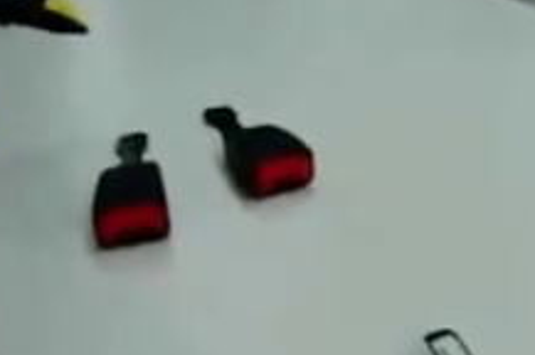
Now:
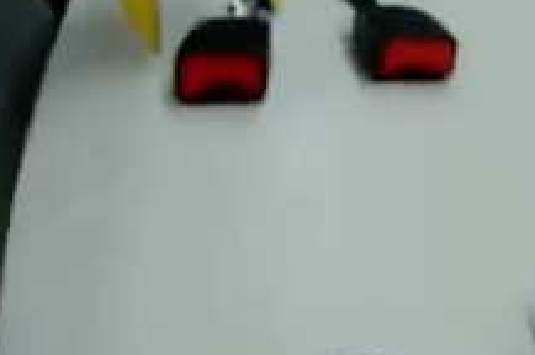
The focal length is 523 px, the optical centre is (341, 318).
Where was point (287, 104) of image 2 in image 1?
[188, 232]
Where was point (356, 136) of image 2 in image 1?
[248, 249]
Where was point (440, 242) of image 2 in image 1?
[331, 319]
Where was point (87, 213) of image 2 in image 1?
[54, 352]
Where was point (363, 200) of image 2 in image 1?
[266, 300]
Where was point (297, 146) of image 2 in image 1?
[205, 267]
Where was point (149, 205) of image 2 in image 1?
[102, 338]
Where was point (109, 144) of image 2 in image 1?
[54, 292]
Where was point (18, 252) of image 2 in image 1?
out of view
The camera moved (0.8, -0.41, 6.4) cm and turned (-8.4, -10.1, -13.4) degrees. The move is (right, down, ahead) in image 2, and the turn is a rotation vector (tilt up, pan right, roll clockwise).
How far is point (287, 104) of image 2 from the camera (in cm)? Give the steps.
In image 1: (188, 232)
Lens distortion: too large to triangulate
Estimated depth ≈ 26.2 cm
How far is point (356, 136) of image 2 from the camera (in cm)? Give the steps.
In image 1: (248, 249)
Lens distortion: too large to triangulate
Estimated depth ≈ 25.2 cm
